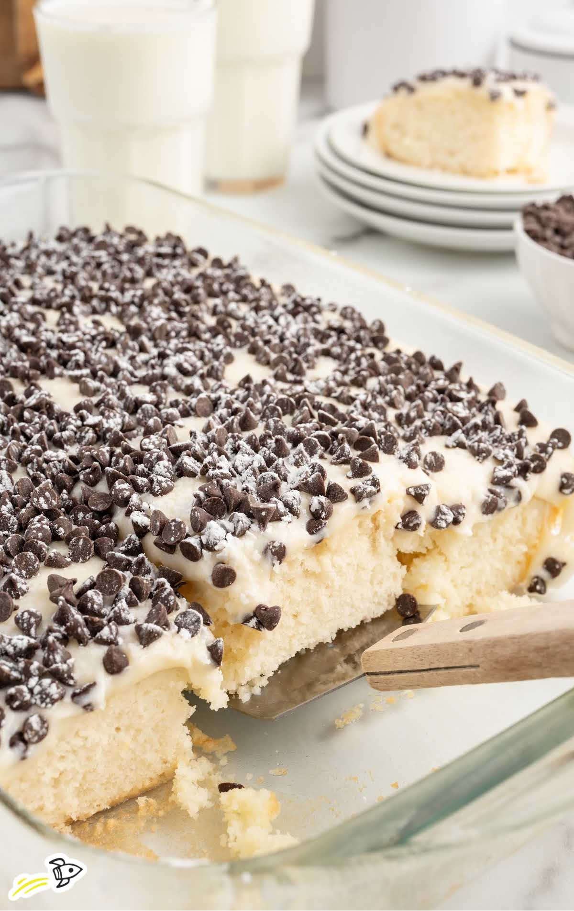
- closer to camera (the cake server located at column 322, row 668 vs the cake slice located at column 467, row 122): cake server
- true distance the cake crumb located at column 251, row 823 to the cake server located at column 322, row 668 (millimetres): 77
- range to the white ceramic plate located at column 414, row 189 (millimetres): 855
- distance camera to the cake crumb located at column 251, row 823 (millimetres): 524
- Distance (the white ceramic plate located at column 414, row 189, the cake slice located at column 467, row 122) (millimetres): 65
